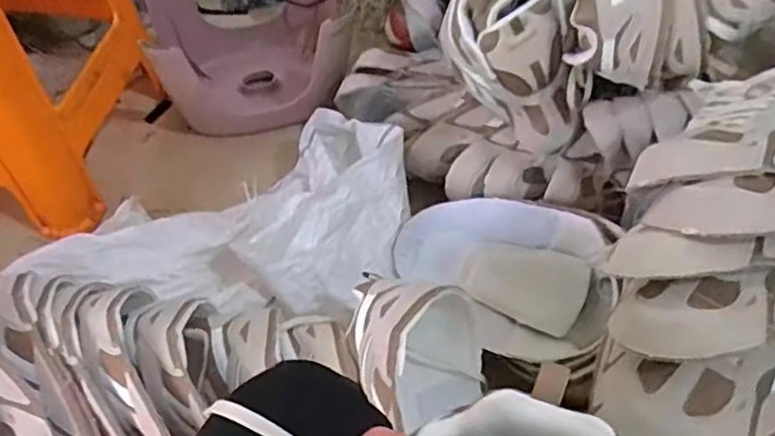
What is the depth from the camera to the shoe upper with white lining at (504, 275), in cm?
76.0
